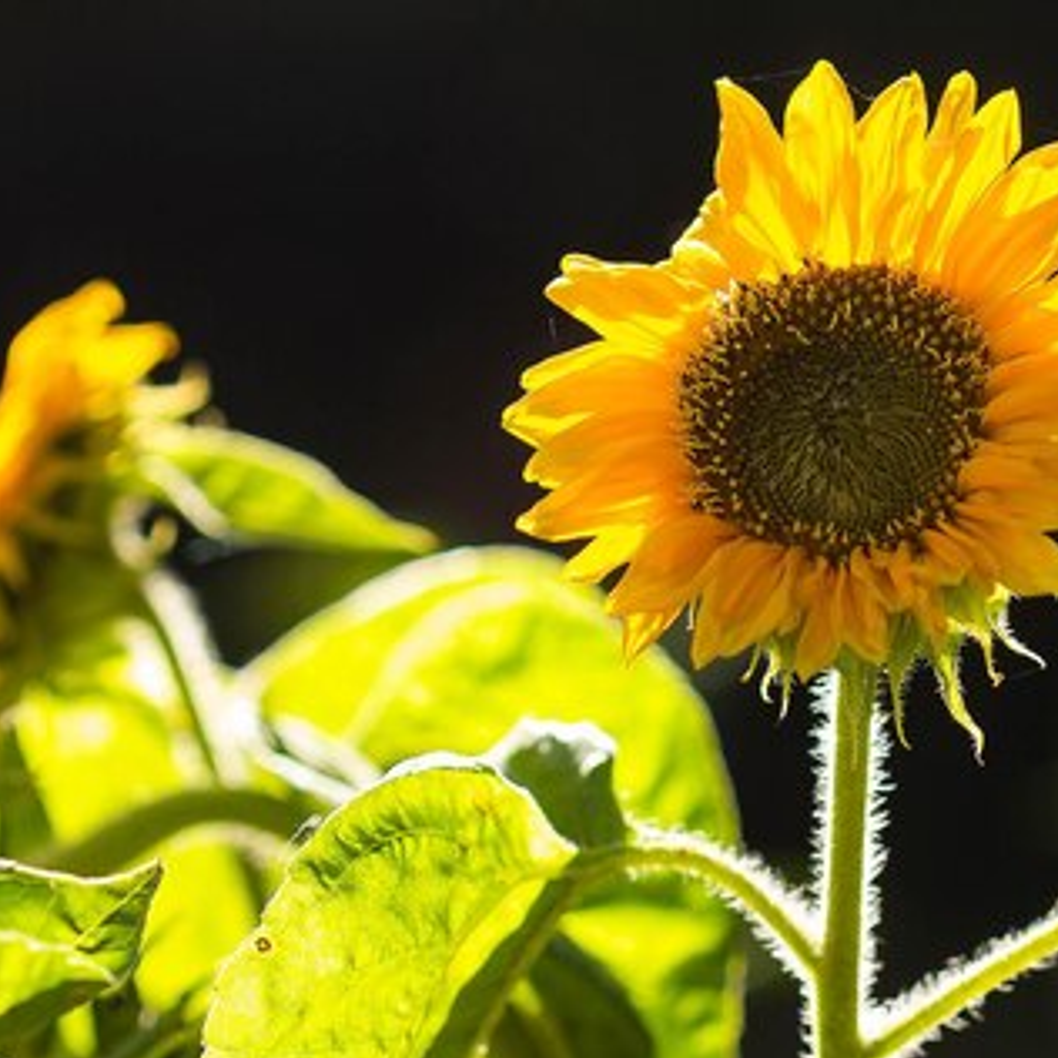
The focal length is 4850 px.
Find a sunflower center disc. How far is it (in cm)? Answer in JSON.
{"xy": [835, 410], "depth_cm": 95.1}
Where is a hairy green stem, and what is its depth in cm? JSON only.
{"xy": [1006, 969], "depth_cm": 90.9}
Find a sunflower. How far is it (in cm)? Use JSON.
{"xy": [845, 386], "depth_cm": 93.5}
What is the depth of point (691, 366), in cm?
92.6
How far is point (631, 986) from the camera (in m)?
1.06
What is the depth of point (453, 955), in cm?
88.3
